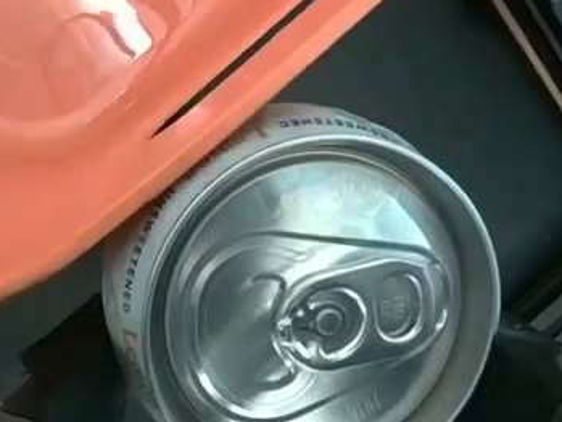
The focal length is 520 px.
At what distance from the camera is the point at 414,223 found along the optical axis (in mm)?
86

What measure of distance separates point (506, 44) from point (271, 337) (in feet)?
0.596

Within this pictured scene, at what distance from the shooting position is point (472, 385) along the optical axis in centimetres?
8.1

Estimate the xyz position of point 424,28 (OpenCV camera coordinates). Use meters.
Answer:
(0.053, -0.068, 0.208)

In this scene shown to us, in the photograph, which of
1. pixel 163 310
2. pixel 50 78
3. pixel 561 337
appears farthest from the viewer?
pixel 561 337

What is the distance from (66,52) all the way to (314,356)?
14.2 centimetres

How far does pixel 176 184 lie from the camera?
0.081 meters

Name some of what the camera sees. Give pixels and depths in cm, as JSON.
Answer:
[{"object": "can", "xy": [306, 314], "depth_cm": 8.2}]

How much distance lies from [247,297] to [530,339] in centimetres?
4.4

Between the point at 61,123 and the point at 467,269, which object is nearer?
the point at 467,269

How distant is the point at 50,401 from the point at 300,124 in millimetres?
53

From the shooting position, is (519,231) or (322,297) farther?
(519,231)

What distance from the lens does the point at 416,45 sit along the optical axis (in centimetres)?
20.8

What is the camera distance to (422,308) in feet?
0.281

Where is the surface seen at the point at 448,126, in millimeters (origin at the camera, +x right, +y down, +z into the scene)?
(64, -33, 215)

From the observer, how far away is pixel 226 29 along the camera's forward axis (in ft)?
0.593

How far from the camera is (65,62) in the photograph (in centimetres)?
17.4

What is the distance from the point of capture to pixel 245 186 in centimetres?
7.9
